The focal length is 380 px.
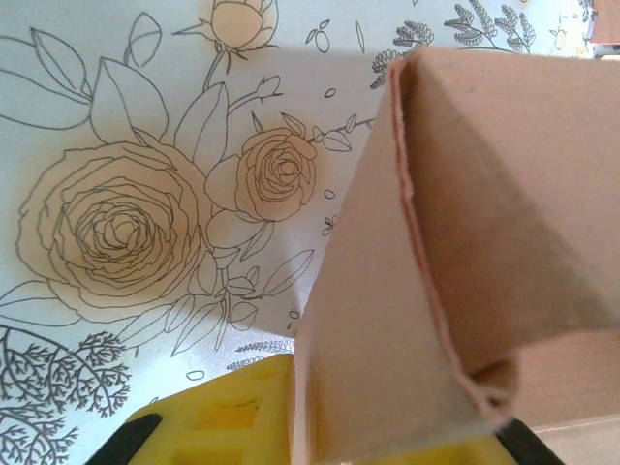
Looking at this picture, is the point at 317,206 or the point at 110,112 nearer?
the point at 110,112

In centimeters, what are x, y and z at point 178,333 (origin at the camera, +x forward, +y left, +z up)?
(9.9, 3.5, -2.6)

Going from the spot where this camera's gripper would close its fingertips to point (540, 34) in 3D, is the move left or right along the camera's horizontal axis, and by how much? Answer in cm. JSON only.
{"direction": "right", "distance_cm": 10.4}

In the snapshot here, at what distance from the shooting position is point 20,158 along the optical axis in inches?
2.72

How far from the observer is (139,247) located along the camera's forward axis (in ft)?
0.284

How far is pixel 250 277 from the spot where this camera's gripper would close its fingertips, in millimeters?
33

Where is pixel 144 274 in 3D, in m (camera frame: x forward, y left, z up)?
(0.089, 0.040, -0.010)

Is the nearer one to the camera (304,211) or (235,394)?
(235,394)

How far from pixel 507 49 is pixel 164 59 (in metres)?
0.147

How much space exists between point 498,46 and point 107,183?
15.7 cm

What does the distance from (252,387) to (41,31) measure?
0.075 metres

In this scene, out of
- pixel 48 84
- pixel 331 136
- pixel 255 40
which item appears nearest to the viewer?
pixel 48 84

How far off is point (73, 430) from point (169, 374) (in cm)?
2.4

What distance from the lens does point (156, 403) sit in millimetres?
68

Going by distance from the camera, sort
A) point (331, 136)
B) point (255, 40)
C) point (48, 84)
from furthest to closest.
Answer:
point (331, 136) > point (255, 40) > point (48, 84)

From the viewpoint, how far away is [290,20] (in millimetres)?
95

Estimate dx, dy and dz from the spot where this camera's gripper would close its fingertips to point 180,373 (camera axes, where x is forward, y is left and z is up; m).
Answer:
(0.008, 0.038, -0.004)

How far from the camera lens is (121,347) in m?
0.090

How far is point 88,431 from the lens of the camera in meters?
0.090

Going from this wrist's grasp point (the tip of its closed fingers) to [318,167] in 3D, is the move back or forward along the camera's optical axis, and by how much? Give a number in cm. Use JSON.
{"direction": "forward", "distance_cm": 1.9}

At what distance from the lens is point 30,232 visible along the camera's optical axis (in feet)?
0.239

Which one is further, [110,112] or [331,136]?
[331,136]

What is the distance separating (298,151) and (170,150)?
0.036 metres

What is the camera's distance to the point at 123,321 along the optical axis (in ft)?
0.291

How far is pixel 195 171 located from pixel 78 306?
39mm

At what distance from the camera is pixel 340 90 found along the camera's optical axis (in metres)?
0.111

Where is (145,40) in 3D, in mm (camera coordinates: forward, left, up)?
(77, 34, 39)
